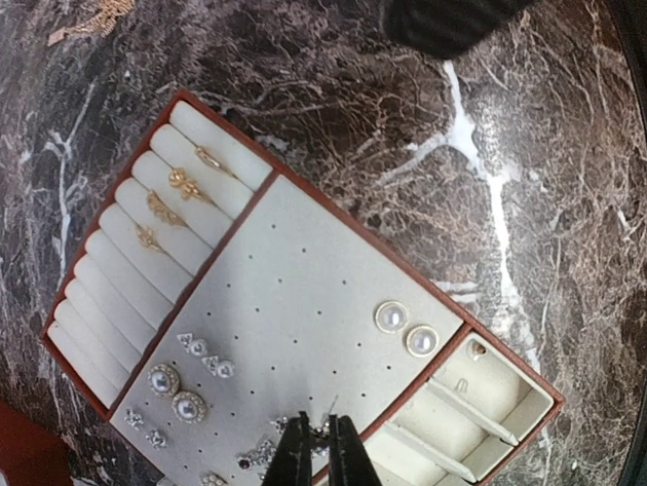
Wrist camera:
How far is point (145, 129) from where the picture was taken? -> 16.1 cm
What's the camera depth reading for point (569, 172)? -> 13.4 cm
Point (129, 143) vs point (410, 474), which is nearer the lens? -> point (410, 474)
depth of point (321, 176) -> 14.9 cm
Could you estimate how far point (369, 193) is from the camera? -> 14.7 cm
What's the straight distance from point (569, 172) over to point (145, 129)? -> 21.0 cm
